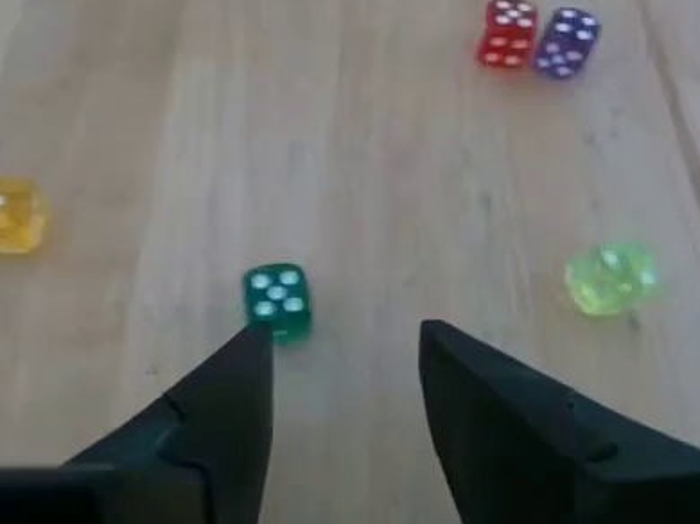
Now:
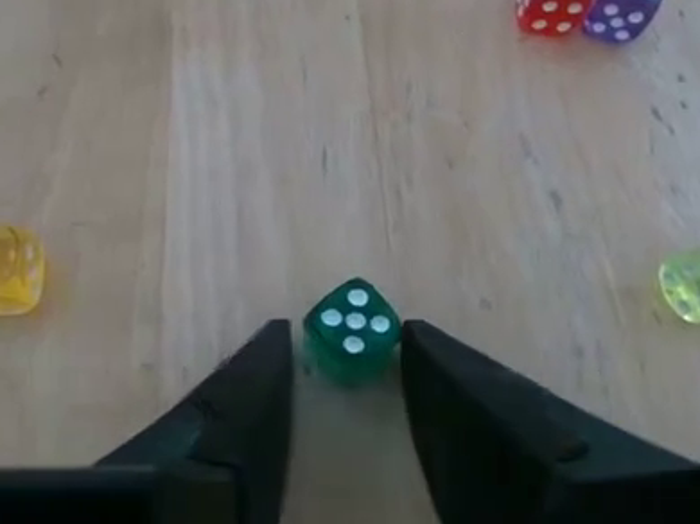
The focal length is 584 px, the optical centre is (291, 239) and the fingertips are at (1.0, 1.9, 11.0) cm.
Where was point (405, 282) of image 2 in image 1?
[344, 261]
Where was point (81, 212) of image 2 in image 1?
[83, 180]
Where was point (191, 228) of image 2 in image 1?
[173, 202]
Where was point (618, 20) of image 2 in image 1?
[558, 57]
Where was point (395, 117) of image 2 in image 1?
[359, 127]
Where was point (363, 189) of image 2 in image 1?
[323, 183]
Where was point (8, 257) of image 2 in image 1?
[18, 207]
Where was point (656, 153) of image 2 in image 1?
[582, 173]
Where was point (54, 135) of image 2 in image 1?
[70, 119]
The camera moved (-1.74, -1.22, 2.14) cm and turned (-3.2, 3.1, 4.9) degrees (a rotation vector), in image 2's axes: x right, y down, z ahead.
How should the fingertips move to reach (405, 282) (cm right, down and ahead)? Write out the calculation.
In image 1: (344, 261)
Lens distortion: small
With the camera's turn undone = (344, 261) rotated by (3.2, -3.1, -4.9) degrees = (313, 225)
Parallax in x = 313 - 405 = -92 px
Pixels from centre = 313 - 291 = 22 px
Depth = (focal length · move right - pixels from centre · move ahead) / parallax = (584 · (-1.74) - 22 · 2.14) / (-92) = (-1016.16 - 47.08) / (-92) = -1063.24 / (-92) = 11.6 cm
Right of the camera = (x - centre x) · depth / focal length = (405 - 291) · 11.6 / 584 = 2.3 cm
Down from the camera = (y - centre y) · depth / focal length = (282 - 239) · 11.6 / 584 = 0.9 cm
Offset = (right, down, depth) - fingertips = (2.3, 0.9, 11.6) - (1.0, 1.9, 11.0) = (1.3, -1.0, 0.6) cm
Would the fingertips close on that exact spot? maybe
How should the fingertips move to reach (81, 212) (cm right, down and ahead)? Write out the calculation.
In image 1: (83, 180)
Lens distortion: small
With the camera's turn undone = (83, 180) rotated by (3.2, -3.1, -4.9) degrees = (39, 165)
Parallax in y = 165 - 212 = -47 px
Pixels from centre = 165 - 239 = -74 px
Depth = (focal length · move down - pixels from centre · move ahead) / parallax = (584 · (-1.22) - (-74) · 2.14) / (-47) = (-712.48 - (-158.36)) / (-47) = -554.12 / (-47) = 11.8 cm
Right of the camera = (x - centre x) · depth / focal length = (81 - 291) · 11.8 / 584 = -4.2 cm
Down from the camera = (y - centre y) · depth / focal length = (212 - 239) · 11.8 / 584 = -0.5 cm
Offset = (right, down, depth) - fingertips = (-4.2, -0.5, 11.8) - (1.0, 1.9, 11.0) = (-5.2, -2.4, 0.8) cm
Would the fingertips close on that exact spot? no
